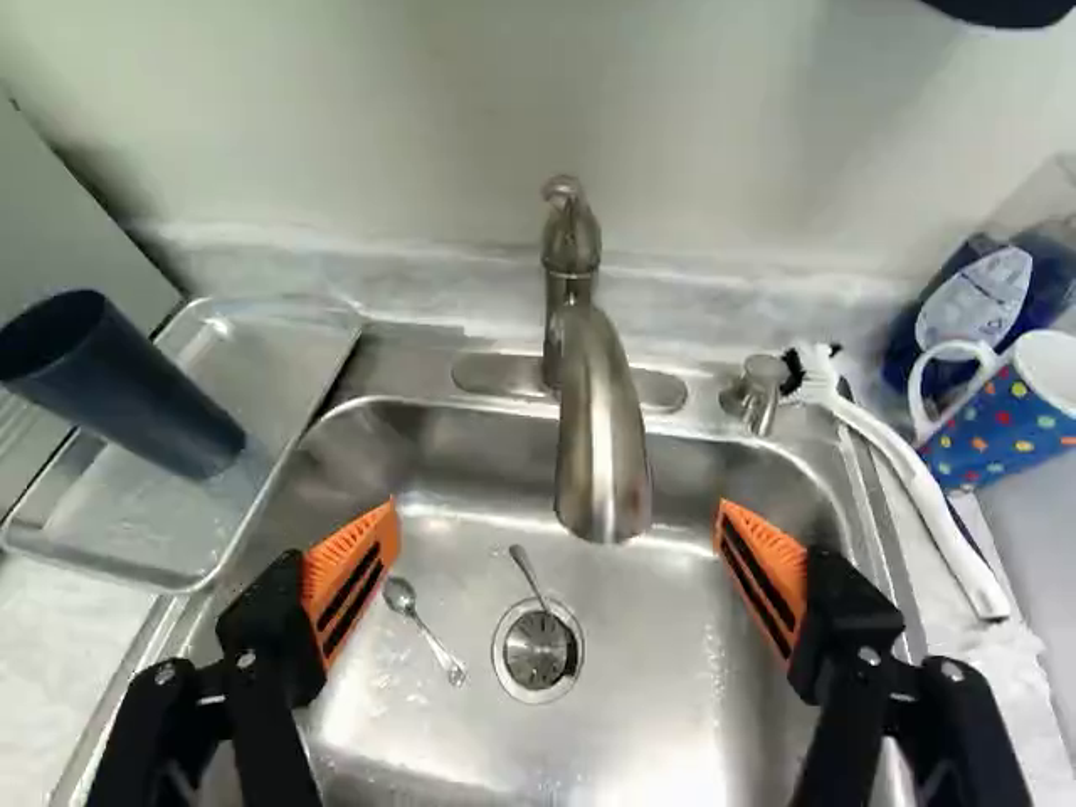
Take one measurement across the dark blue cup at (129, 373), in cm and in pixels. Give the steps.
Physical span ≈ 8.1 cm
Endpoints: (99, 432), (147, 339)
Span in the image = √((147 - 99)² + (432 - 339)²) = 105 px
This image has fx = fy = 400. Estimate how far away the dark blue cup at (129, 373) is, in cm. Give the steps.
Depth = focal length · physical span / span in the image = 400 · 8.1 / 105 = 30.9 cm
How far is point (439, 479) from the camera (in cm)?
56.0
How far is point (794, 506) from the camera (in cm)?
41.7
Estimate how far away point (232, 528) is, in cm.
35.8
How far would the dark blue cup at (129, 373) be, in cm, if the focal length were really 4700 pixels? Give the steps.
Depth = focal length · physical span / span in the image = 4700 · 8.1 / 105 = 362.6 cm
